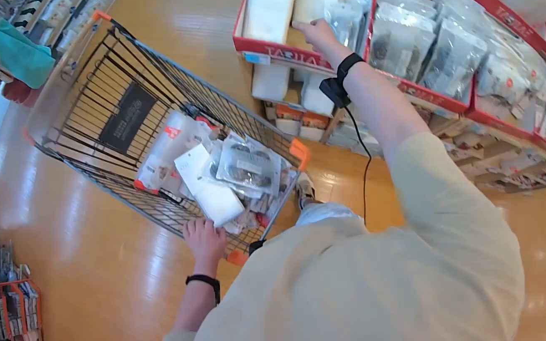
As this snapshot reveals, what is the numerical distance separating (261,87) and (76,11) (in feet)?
6.948

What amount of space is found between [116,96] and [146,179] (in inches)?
13.42

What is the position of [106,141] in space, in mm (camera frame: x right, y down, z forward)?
(-638, -102, 834)

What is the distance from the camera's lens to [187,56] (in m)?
1.385

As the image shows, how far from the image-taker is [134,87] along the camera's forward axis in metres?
0.839

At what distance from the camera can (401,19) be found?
574 millimetres

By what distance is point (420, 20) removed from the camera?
1.874 feet

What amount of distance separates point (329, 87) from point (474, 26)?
61.3 centimetres

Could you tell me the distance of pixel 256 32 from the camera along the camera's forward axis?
0.724 m

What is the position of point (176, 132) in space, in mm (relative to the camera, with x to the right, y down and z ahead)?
(-377, -143, 944)

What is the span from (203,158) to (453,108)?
35.73 inches

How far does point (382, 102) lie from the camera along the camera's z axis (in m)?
0.379

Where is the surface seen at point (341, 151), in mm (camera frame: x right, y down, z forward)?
(414, -112, 1524)

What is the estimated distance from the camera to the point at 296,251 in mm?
369

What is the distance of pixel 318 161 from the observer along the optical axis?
1525 mm

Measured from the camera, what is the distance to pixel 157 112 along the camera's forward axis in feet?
3.317
